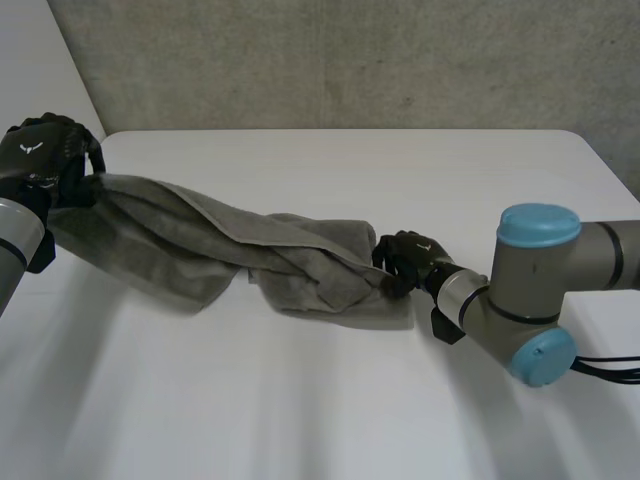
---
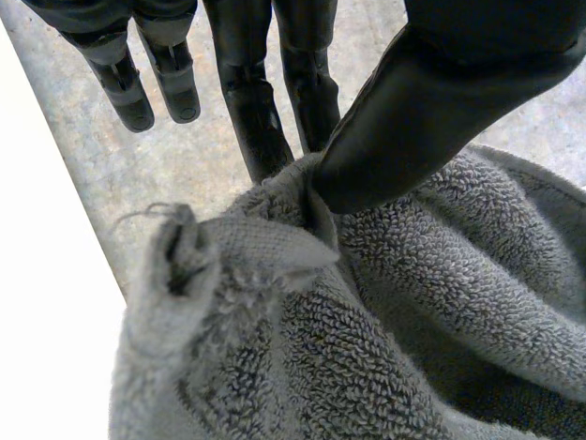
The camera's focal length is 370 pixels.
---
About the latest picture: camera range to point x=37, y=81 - 57 cm
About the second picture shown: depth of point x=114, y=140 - 60 cm
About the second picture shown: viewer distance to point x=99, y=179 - 61 cm
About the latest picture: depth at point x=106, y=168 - 61 cm
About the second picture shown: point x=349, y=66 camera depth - 63 cm
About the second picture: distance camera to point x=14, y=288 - 55 cm
